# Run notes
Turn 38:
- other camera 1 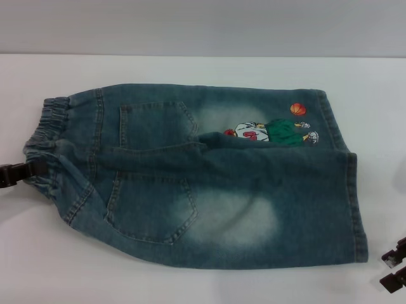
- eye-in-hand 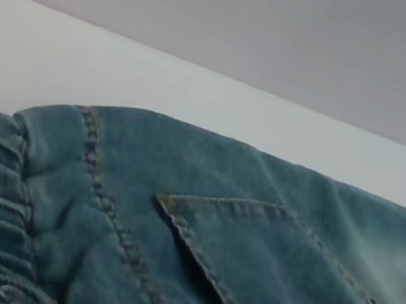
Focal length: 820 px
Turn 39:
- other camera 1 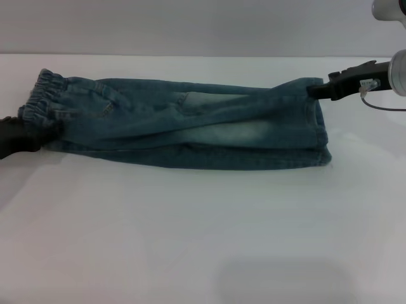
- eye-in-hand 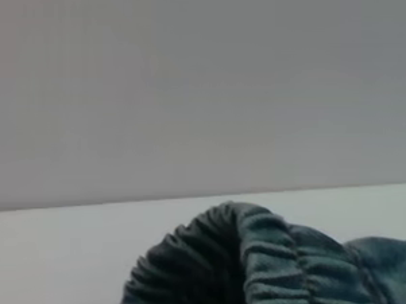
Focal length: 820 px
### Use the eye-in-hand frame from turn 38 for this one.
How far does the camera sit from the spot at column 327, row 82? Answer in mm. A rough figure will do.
634 mm

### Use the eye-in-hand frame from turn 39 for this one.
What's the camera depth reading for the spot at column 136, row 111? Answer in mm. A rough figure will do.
399 mm

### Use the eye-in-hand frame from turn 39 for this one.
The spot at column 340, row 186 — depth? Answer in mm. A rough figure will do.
477 mm

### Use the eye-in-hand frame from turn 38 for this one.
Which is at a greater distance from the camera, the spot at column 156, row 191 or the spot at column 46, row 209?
The spot at column 156, row 191

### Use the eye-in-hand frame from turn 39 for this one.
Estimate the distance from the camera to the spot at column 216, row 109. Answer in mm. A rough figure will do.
416 mm

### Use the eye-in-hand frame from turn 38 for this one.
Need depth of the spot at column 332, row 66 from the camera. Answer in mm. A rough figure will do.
621 mm

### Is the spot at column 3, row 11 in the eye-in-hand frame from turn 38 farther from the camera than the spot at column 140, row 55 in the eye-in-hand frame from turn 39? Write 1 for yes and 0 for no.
1

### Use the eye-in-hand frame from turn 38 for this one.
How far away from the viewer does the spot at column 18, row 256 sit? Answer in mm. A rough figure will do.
273 mm

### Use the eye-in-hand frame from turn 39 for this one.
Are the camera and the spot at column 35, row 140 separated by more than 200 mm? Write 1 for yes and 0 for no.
1

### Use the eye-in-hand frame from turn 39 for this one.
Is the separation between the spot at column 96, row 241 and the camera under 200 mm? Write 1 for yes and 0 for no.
0

